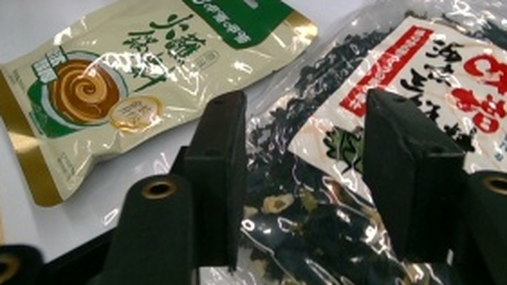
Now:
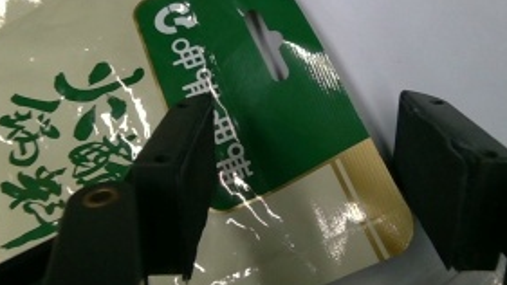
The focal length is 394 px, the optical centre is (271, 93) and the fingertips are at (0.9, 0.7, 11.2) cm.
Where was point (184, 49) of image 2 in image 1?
[210, 6]
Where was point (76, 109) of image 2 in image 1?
[164, 31]
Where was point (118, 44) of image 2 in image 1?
[177, 8]
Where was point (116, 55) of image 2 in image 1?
[177, 11]
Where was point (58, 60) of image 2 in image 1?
[148, 18]
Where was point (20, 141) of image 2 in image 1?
[137, 47]
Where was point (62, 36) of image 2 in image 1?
[147, 11]
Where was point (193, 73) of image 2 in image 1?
[216, 13]
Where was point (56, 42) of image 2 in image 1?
[144, 13]
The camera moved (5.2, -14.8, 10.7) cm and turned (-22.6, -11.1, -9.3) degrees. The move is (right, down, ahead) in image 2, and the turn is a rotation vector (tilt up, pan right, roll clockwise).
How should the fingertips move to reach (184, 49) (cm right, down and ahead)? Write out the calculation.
In image 1: (210, 6)
Lens distortion: small
Corrected for the turn = (210, 6) rotated by (22.6, 11.1, 9.3) degrees = (315, -186)
Shift in y = -186 - 49 = -235 px
Pixels from centre = -186 - 93 = -279 px
Depth = (focal length × move down - pixels from centre × move ahead) / shift = (394 × (-14.8) - (-279) × 10.7) / (-235) = (-5831.2 - (-2985.3)) / (-235) = -2845.9 / (-235) = 12.1 cm
Right of the camera = (x - centre x) × depth / focal length = (184 - 271) × 12.1 / 394 = -2.7 cm
Down from the camera = (y - centre y) × depth / focal length = (49 - 93) × 12.1 / 394 = -1.4 cm
Offset = (right, down, depth) - fingertips = (-2.7, -1.4, 12.1) - (0.9, 0.7, 11.2) = (-3.6, -2.1, 0.9) cm
Is that point where the fingertips would close? maybe
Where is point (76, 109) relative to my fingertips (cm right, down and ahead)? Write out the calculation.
In image 1: (164, 31)
Lens distortion: small
Corrected for the turn = (164, 31) rotated by (22.6, 11.1, 9.3) degrees = (259, -157)
Shift in y = -157 - 109 = -266 px
Pixels from centre = -157 - 93 = -250 px
Depth = (focal length × move down - pixels from centre × move ahead) / shift = (394 × (-14.8) - (-250) × 10.7) / (-266) = (-5831.2 - (-2675)) / (-266) = -3156.2 / (-266) = 11.9 cm
Right of the camera = (x - centre x) × depth / focal length = (76 - 271) × 11.9 / 394 = -5.9 cm
Down from the camera = (y - centre y) × depth / focal length = (109 - 93) × 11.9 / 394 = 0.5 cm
Offset = (right, down, depth) - fingertips = (-5.9, 0.5, 11.9) - (0.9, 0.7, 11.2) = (-6.8, -0.2, 0.7) cm
Is that point where the fingertips would close? no
